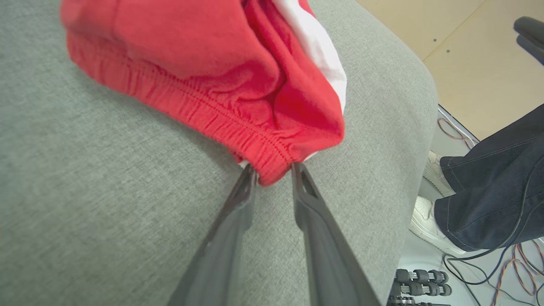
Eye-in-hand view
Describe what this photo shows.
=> A two-fingered gripper is at the elastic edge of a red and white piece of clothing on a grey surface, with a person's legs and some cables visible at the right.
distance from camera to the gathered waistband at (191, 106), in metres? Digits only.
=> 0.103
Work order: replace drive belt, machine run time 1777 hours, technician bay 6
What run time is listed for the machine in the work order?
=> 1777 hours
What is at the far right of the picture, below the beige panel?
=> A person's leg in dark trousers
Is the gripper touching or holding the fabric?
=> Yes, it is.
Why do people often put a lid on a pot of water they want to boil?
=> The lid keeps heat and steam in, so the water boils sooner.
